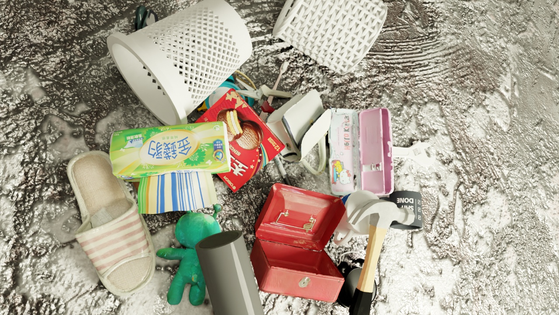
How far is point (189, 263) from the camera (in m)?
0.691
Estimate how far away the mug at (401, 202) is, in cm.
92.1
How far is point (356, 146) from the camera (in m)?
0.886
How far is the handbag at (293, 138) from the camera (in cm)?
85.8
